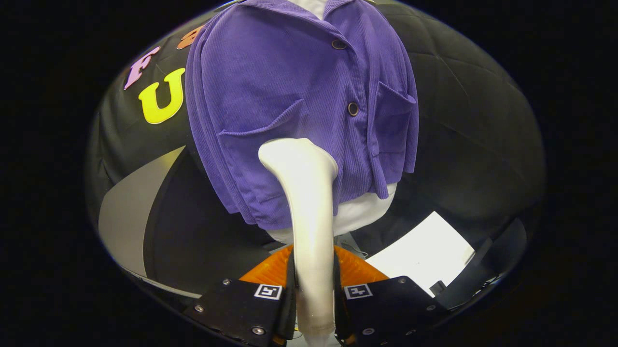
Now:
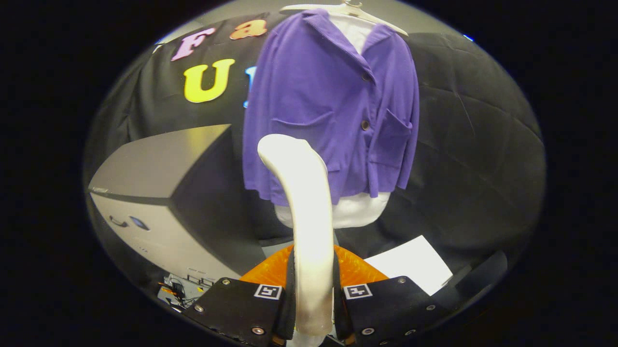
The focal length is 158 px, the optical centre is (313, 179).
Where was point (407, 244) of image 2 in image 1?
[422, 223]
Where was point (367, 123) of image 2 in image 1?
[354, 105]
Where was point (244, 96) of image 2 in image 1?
hidden
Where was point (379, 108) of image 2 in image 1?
[368, 82]
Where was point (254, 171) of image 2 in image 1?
[228, 195]
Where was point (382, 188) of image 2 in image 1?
[388, 180]
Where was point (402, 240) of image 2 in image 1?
[414, 217]
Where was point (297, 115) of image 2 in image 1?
[251, 118]
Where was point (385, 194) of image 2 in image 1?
[392, 186]
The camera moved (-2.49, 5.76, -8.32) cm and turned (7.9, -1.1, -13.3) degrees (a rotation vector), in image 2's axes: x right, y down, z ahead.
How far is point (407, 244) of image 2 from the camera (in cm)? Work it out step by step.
Match in image 1: (422, 223)
Lens distortion: too large to triangulate
Depth ≈ 56.8 cm
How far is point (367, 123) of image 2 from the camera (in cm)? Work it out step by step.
Match in image 1: (354, 105)
Lens distortion: too large to triangulate
Depth ≈ 29.0 cm
